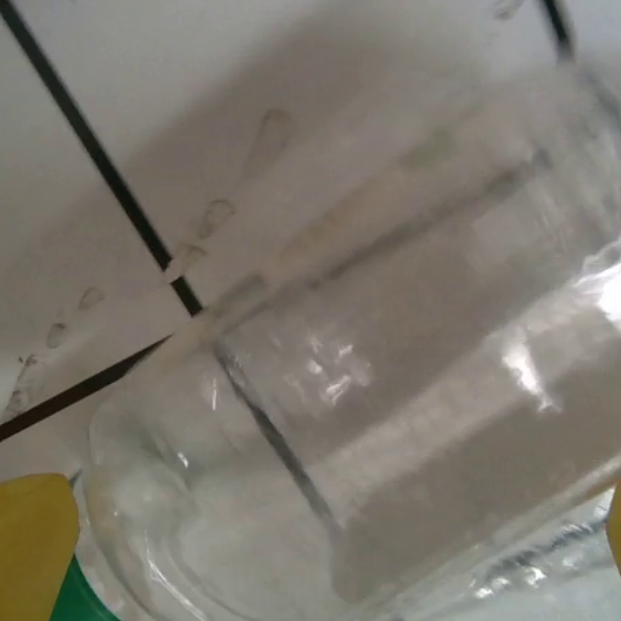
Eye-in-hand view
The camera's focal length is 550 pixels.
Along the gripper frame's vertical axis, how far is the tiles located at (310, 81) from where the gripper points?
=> Up 6.3 cm
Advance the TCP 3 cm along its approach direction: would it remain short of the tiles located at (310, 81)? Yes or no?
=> Yes
